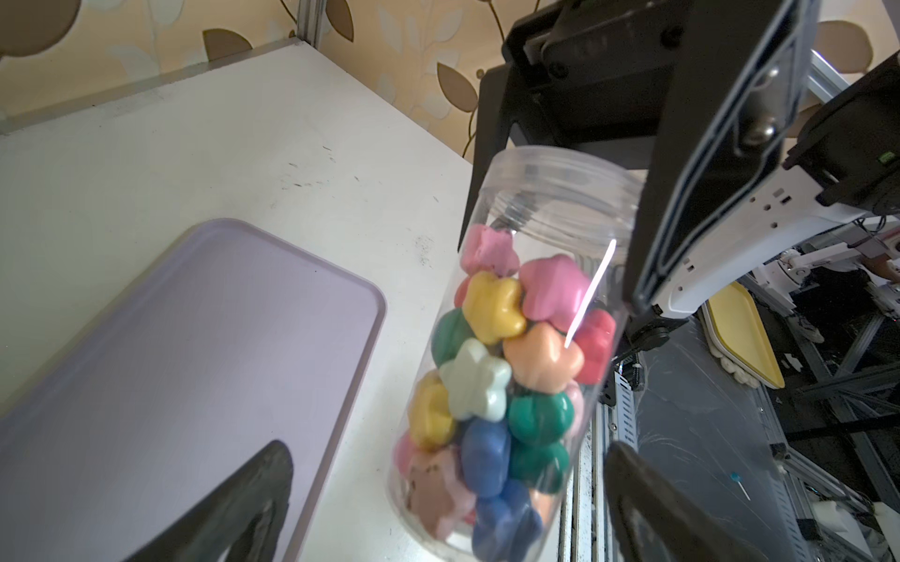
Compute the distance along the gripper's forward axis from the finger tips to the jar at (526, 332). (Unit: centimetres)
~2.6 centimetres.

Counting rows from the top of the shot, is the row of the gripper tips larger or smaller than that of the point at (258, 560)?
Smaller.

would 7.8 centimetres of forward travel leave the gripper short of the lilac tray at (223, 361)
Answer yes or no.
Yes.

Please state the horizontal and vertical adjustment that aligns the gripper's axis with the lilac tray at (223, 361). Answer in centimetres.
Left by 21.1 centimetres; down by 10.9 centimetres.

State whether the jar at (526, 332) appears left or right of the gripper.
Right.

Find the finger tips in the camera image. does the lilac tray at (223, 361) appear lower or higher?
Higher.

